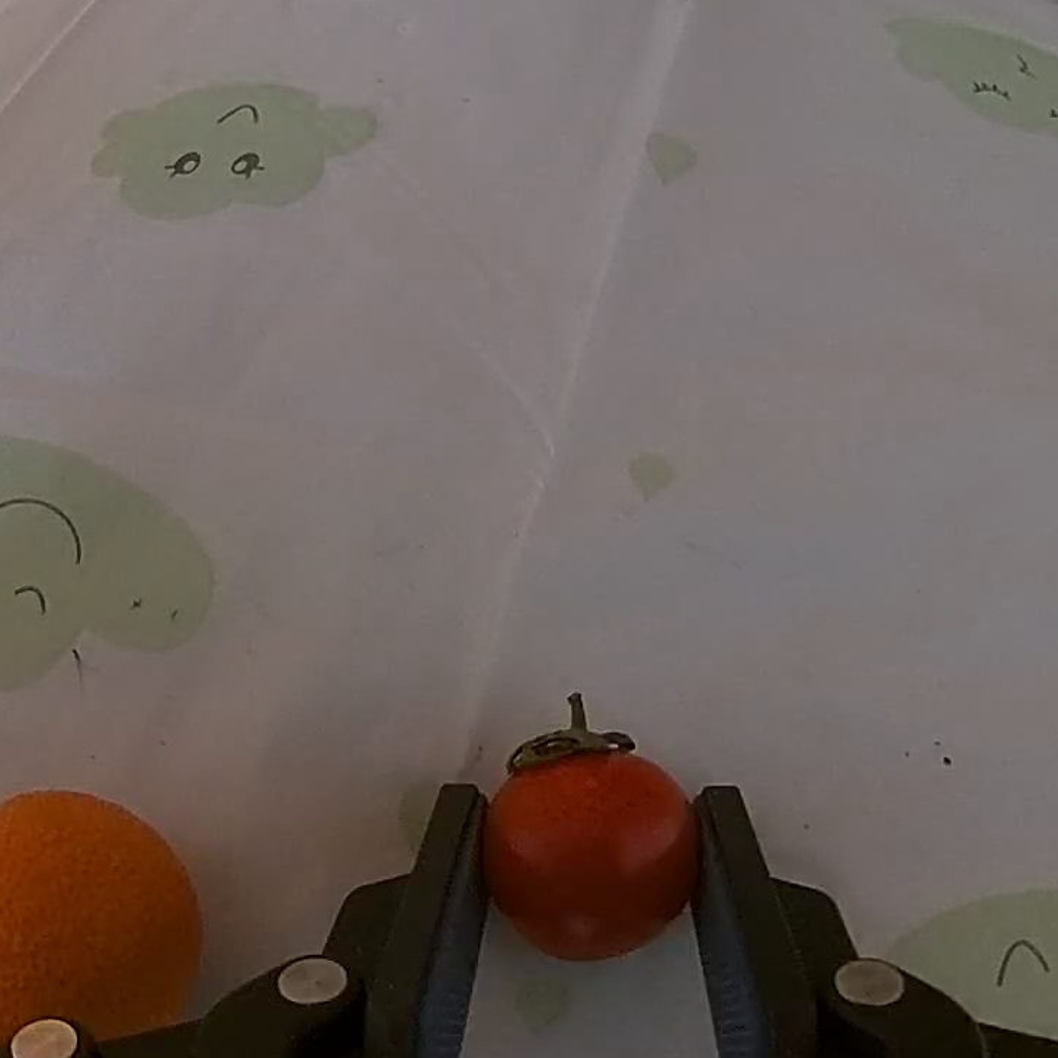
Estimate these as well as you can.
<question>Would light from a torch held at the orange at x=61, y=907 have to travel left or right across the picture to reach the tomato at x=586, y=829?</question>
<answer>Right</answer>
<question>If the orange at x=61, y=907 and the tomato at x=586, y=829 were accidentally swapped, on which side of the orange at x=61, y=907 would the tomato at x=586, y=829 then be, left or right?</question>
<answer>Left</answer>
